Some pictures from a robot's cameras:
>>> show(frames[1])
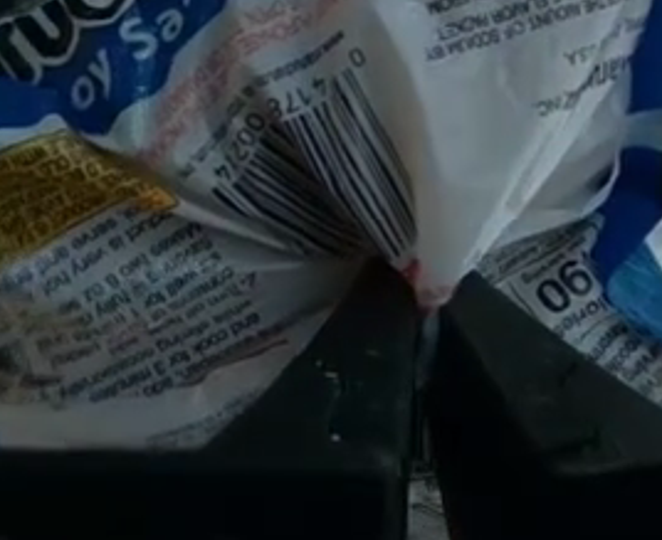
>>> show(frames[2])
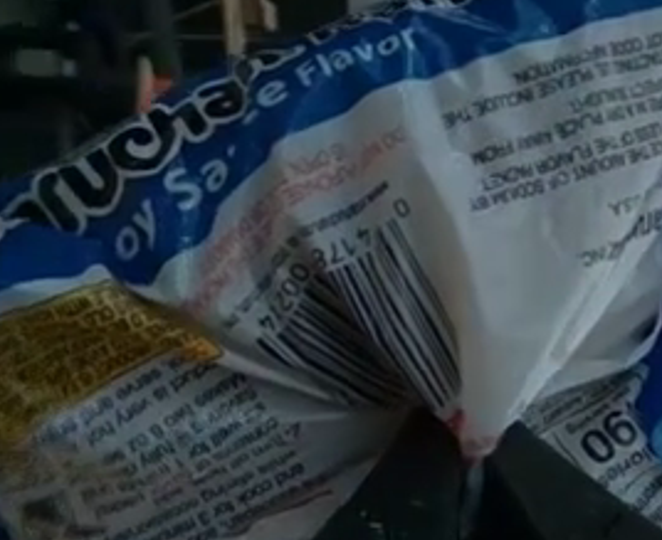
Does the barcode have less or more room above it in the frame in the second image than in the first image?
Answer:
More.
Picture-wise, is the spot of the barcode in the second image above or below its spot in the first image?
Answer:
Below.
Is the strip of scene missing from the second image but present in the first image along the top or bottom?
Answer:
Bottom.
